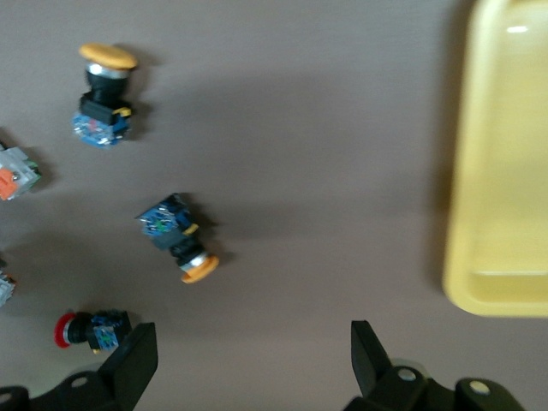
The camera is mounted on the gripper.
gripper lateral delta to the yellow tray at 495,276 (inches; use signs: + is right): +8
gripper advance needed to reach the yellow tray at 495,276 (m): 0.13
